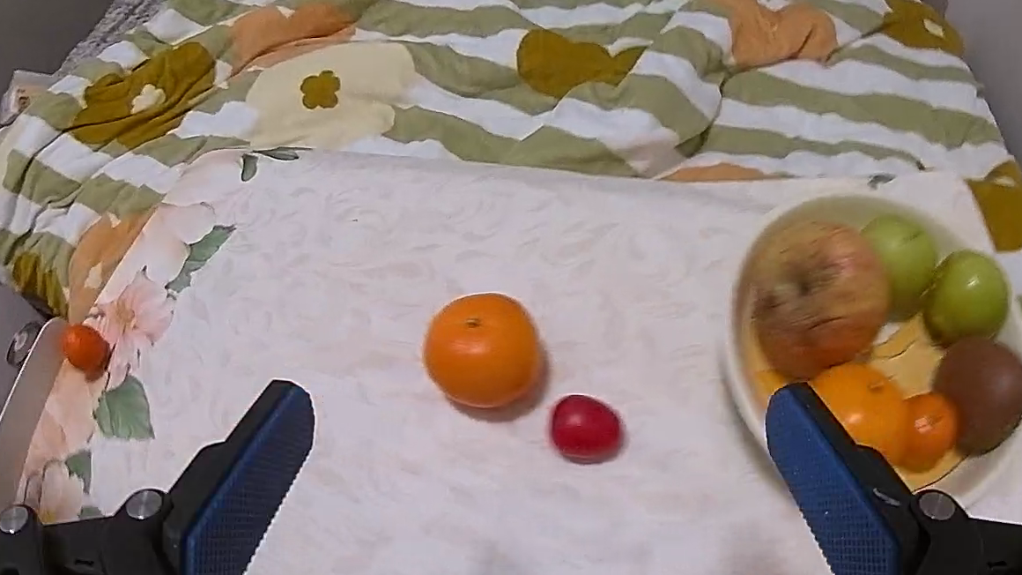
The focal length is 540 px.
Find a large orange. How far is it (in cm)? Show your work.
Location: (483, 350)
Endpoints: (460, 297), (505, 409)
Apparent span = √((505 − 460)² + (409 − 297)²) = 121 px
Actual span ≈ 5.8 cm
Depth = focal length × actual span ÷ apparent span = 540 × 5.8 ÷ 121 = 25.9 cm
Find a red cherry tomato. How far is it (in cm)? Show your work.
Location: (584, 428)
Endpoints: (548, 429), (623, 429)
Apparent span = 623 − 548 = 75 px
Actual span ≈ 3.5 cm
Depth = focal length × actual span ÷ apparent span = 540 × 3.5 ÷ 75 = 25.2 cm
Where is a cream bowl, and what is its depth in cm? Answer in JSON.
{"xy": [738, 339], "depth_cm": 25.2}
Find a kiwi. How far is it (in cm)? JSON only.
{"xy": [987, 394], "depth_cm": 18.7}
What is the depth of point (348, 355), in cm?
29.3
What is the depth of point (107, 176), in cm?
71.6
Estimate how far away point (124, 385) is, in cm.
28.4
